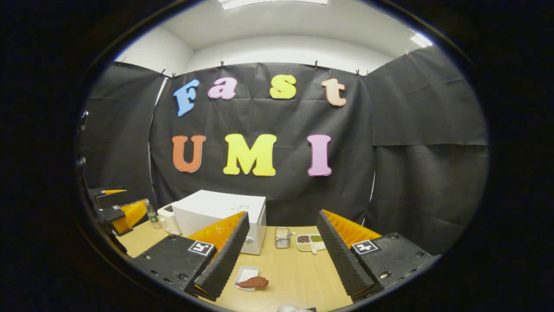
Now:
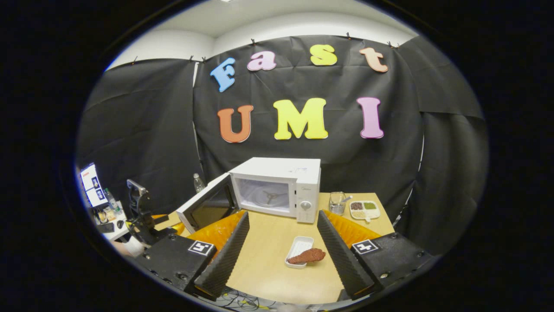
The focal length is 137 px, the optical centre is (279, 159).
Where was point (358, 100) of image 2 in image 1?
[308, 138]
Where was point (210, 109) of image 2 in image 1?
[166, 133]
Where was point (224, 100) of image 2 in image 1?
[180, 126]
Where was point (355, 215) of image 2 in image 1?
[302, 247]
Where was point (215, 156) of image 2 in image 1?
[166, 182]
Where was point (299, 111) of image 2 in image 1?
[249, 147]
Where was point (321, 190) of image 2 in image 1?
[267, 224]
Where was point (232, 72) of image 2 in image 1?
[193, 96]
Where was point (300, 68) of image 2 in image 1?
[257, 100]
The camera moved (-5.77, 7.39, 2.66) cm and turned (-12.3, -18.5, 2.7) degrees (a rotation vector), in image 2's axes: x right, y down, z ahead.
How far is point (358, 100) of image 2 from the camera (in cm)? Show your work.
Match in image 1: (308, 138)
Lens distortion: too large to triangulate
Depth ≈ 68.8 cm
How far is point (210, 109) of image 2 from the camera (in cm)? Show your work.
Match in image 1: (166, 133)
Lens distortion: too large to triangulate
Depth ≈ 101.0 cm
